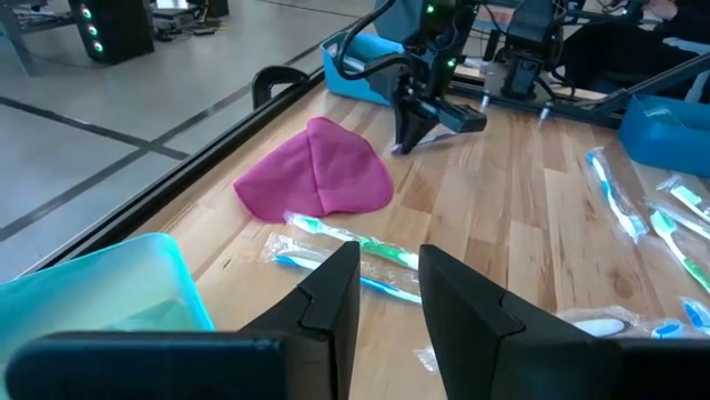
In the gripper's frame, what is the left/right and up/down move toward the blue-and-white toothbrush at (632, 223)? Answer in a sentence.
It's 308 mm right and 108 mm down in the gripper's frame.
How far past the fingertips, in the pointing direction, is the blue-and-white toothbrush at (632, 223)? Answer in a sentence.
To be level with the blue-and-white toothbrush at (632, 223), the gripper must still advance 283 mm.
